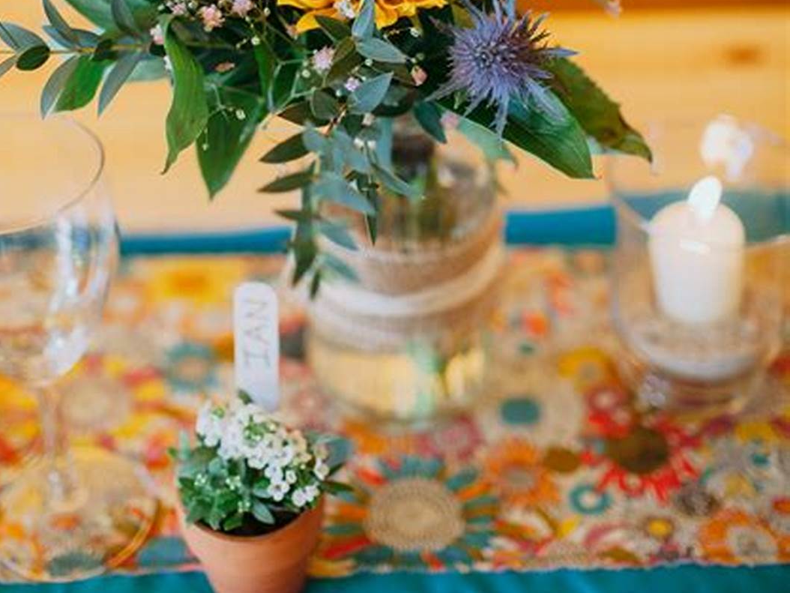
(1) depth from camera for the wine glass located at (32, 317)
A rough figure will do. Answer in a sentence.
Solution: The depth is 82cm.
(2) Find the distance between the white candle and the camera. A rough figure will do. Tell me briefly.
Solution: 86cm.
(3) What distance separates the terracotta pot from the camera? A rough figure will do. Tell me briefly.
Solution: Around 77cm.
(4) I want to know how far the spot at pixel (375, 429) is from the camera. A rough figure will do. Tell me briefly.
Solution: 88cm, roughly.
(5) From this vantage point, how far off is the glass mason jar located at (413, 290)? A rough figure will do. Tell me briefly.
Solution: 84cm, roughly.
(6) I want to know how far the spot at pixel (321, 377) is from the glass mason jar located at (413, 290). A rough figure will do. Tell me briefly.
Solution: About 8cm apart.
(7) how far is the terracotta pot located at (258, 563) from the white candle located at (697, 256) in real life
A rough figure will do. Answer in a sentence.
Solution: My estimate is 22cm.
(8) Checking: how far is the spot at pixel (19, 450) from my camera right now? A rough figure will do. Answer in a sentence.
Solution: The spot at pixel (19, 450) sits about 88cm away.
